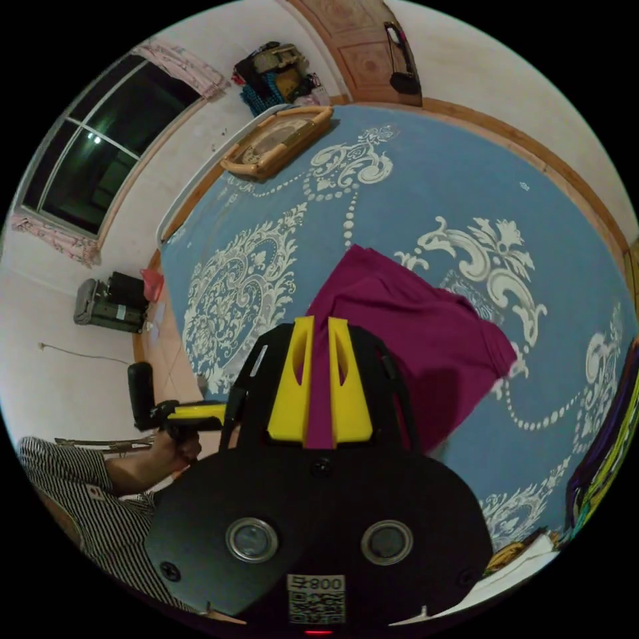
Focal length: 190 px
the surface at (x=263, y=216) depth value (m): 0.527
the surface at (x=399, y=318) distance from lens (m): 0.288
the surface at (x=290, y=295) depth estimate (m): 0.412
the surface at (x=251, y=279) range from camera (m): 0.483
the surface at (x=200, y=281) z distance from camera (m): 0.608
